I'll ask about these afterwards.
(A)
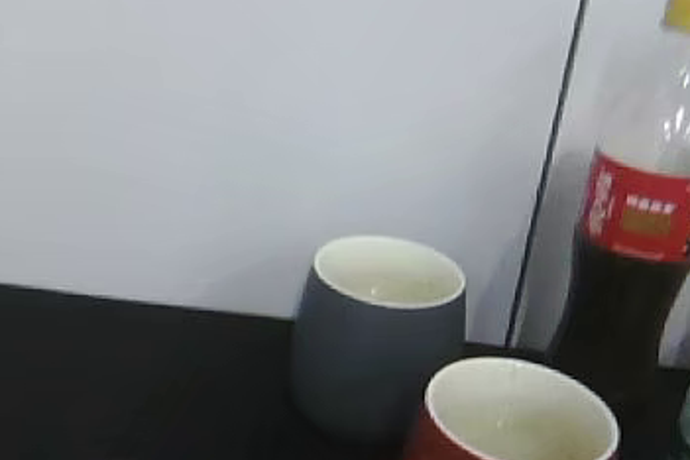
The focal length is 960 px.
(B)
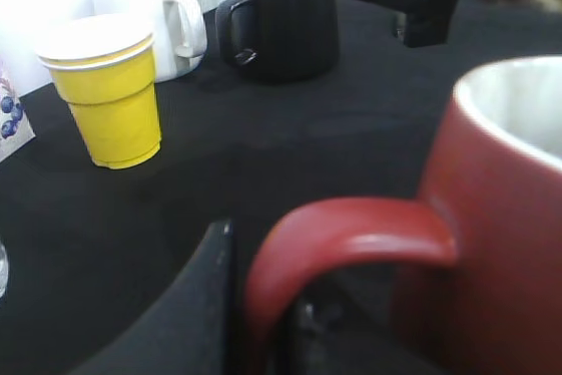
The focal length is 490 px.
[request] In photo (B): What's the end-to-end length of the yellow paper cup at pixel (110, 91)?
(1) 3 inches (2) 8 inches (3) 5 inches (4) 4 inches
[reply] 4
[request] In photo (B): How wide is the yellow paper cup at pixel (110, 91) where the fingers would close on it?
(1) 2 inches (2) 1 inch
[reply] 1
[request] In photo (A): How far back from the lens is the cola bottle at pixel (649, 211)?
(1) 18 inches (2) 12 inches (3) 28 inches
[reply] 1
